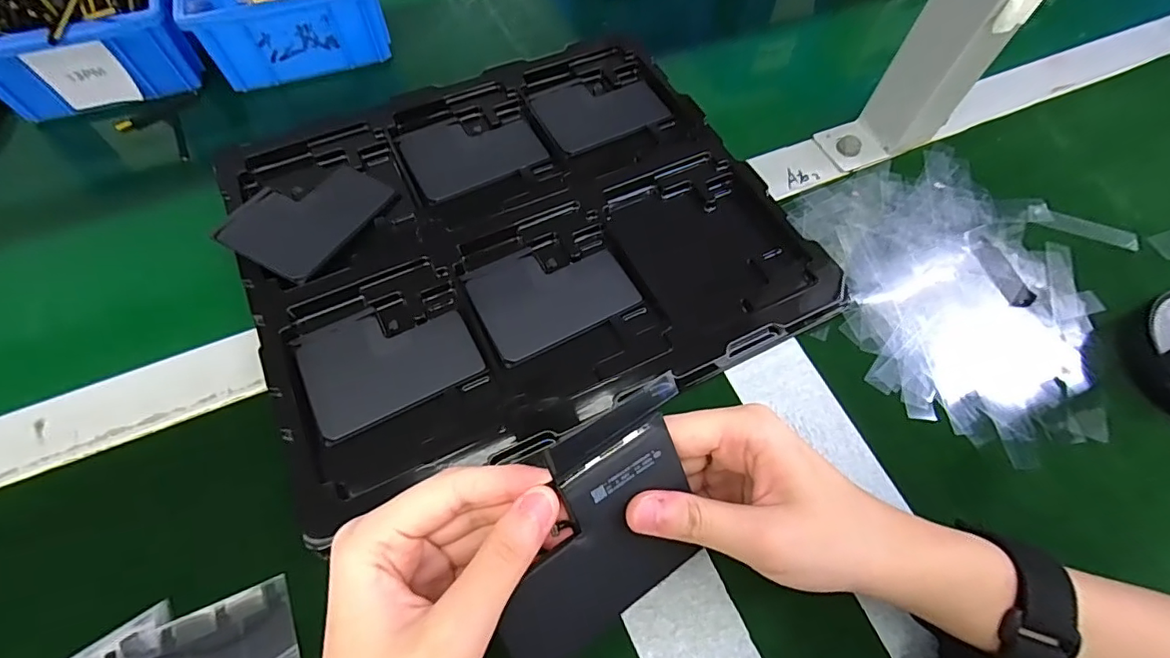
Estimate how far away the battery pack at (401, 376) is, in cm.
29.7
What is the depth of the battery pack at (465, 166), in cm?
37.4
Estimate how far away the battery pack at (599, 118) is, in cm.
39.6
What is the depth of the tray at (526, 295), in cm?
33.5
